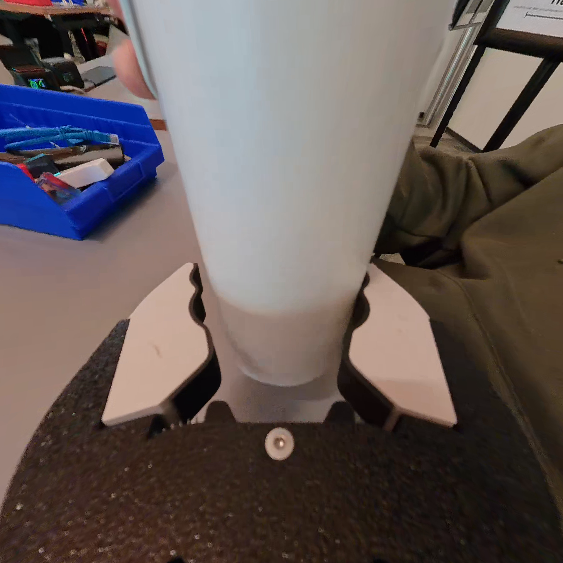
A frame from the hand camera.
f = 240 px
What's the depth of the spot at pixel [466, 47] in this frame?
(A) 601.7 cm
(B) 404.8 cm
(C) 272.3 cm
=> C
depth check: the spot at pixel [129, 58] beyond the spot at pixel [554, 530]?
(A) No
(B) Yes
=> B
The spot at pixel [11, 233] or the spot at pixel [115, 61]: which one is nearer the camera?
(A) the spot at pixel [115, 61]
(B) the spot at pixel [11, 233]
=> A
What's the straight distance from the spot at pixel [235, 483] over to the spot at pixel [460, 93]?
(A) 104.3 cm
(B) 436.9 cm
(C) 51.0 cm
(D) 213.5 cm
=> A
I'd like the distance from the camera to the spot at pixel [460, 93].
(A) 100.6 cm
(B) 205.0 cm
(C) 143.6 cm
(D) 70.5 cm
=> D
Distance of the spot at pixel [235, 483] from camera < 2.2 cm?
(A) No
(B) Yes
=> A
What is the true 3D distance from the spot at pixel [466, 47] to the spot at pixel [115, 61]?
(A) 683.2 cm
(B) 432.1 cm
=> B
